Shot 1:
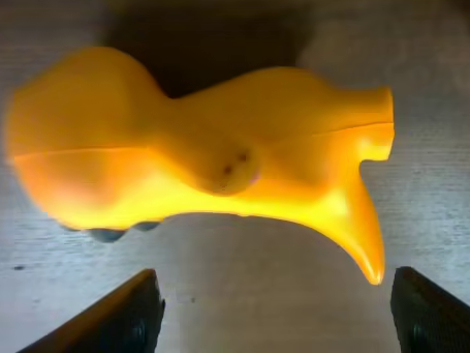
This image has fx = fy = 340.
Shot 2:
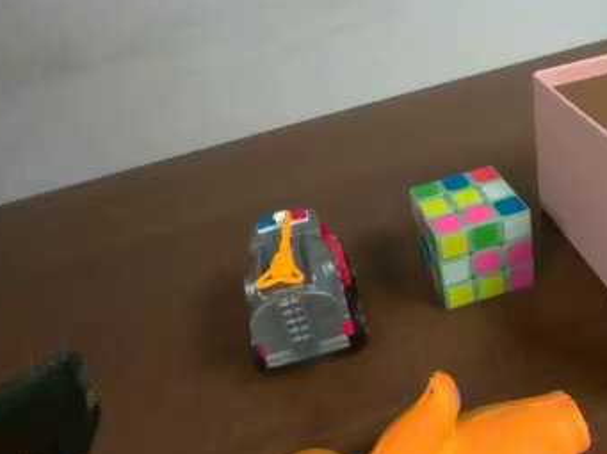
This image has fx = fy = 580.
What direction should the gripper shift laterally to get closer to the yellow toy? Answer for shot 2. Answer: right
